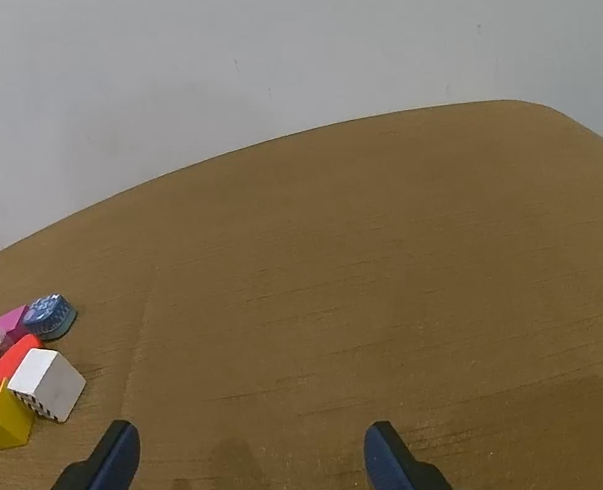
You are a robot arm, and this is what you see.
what's the real distance point x=500, y=123 to point x=490, y=96
[a] 0.115 meters
[b] 0.939 meters
[c] 0.232 meters
[d] 0.467 meters
a

what's the real distance point x=402, y=115 to point x=192, y=60
[a] 0.148 meters
[b] 0.254 meters
b

what's the real distance point x=59, y=457 to point x=450, y=413
[a] 0.198 meters
[b] 0.118 meters
a

